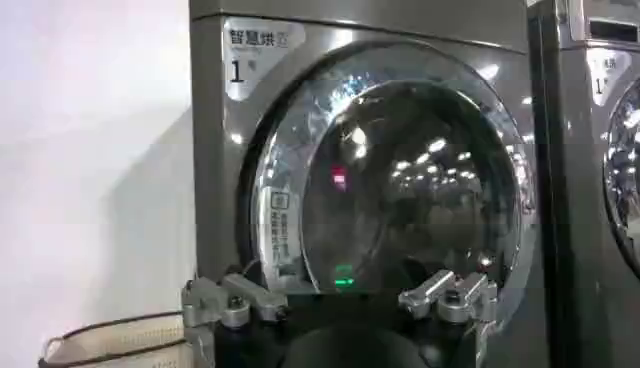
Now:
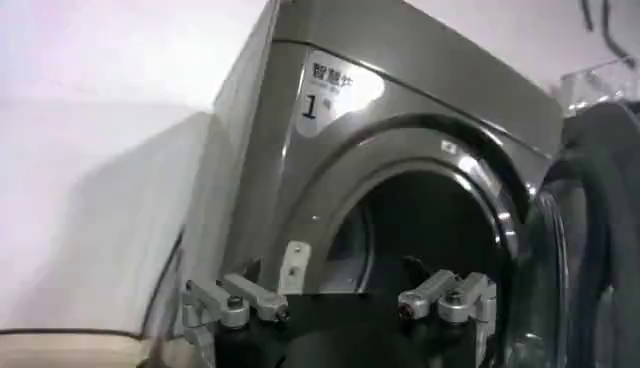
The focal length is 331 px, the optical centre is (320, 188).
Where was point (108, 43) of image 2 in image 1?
[92, 67]
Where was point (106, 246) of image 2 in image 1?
[146, 244]
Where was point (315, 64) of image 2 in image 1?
[231, 31]
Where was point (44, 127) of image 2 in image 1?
[65, 157]
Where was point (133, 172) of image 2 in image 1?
[149, 176]
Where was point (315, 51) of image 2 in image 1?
[229, 19]
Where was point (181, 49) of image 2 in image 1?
[157, 52]
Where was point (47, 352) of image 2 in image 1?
[126, 337]
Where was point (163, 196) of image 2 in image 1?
[181, 190]
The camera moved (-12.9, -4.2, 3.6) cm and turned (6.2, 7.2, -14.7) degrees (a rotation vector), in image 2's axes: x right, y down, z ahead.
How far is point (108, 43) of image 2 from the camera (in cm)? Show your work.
Same point in image 1: (92, 67)
Lens distortion: small
Corrected for the turn = (92, 67) rotated by (-6.2, -7.2, 14.7) degrees = (75, 36)
Disparity in x = 75 - 108 = -33 px
Pixels from centre = 75 - 320 = -245 px
Depth = (focal length * move right - pixels from centre * move ahead) / disparity = (331 * (-12.9) - (-245) * 3.6) / (-33) = (-4269.9 - (-882)) / (-33) = -3387.9 / (-33) = 102.7 cm
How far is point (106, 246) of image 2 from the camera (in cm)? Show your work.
Same point in image 1: (146, 244)
Lens distortion: small
Corrected for the turn = (146, 244) rotated by (-6.2, -7.2, 14.7) degrees = (71, 231)
Disparity in x = 71 - 106 = -35 px
Pixels from centre = 71 - 320 = -249 px
Depth = (focal length * move right - pixels from centre * move ahead) / disparity = (331 * (-12.9) - (-249) * 3.6) / (-35) = (-4269.9 - (-896.4)) / (-35) = -3373.5 / (-35) = 96.4 cm
